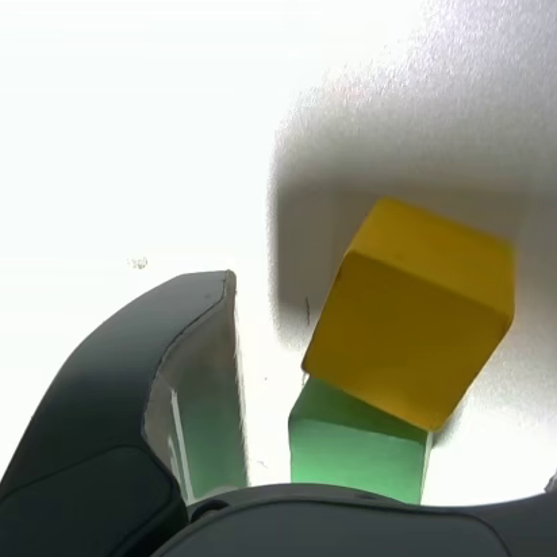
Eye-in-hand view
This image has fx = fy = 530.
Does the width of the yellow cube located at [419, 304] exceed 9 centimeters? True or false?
false
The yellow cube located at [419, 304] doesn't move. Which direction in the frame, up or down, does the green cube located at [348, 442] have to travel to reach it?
up
